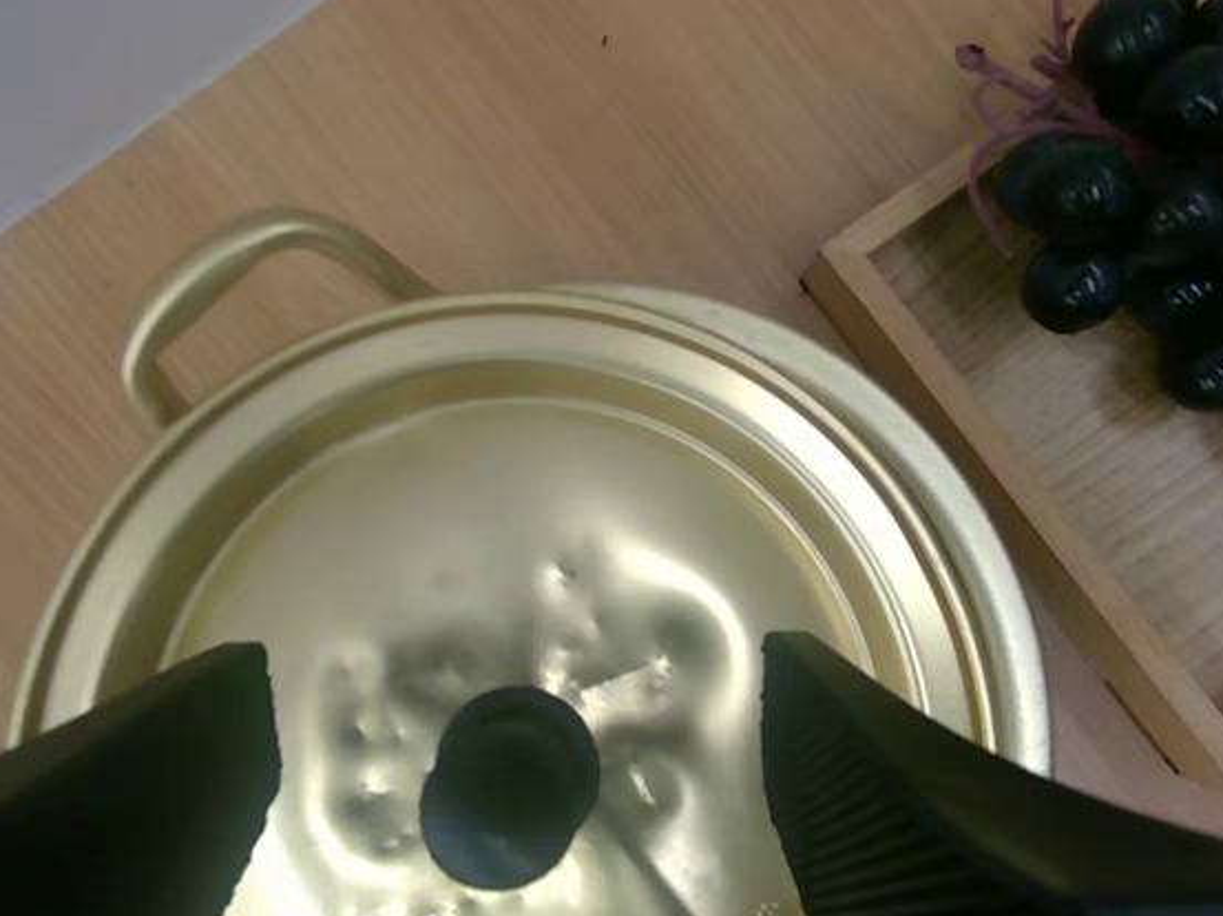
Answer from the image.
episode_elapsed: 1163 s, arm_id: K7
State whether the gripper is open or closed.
It is open.
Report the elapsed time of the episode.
1163 s
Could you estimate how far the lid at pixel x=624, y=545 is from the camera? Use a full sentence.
From where the picture was taken, the lid at pixel x=624, y=545 is about 158 mm away.
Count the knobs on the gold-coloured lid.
There is one knob on the lid.
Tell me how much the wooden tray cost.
I can't tell the wooden tray's price from a photo.
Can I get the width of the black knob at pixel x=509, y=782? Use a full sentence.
From the image, the width of the black knob at pixel x=509, y=782 is estimated at 25 mm.
